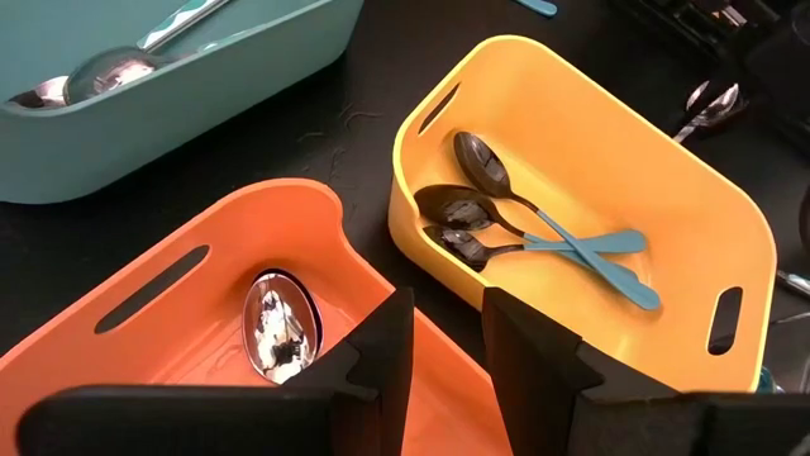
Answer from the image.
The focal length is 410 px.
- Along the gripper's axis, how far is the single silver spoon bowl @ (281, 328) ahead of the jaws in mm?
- ~72 mm
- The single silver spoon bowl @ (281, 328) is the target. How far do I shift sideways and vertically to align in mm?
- Left 71 mm and down 55 mm
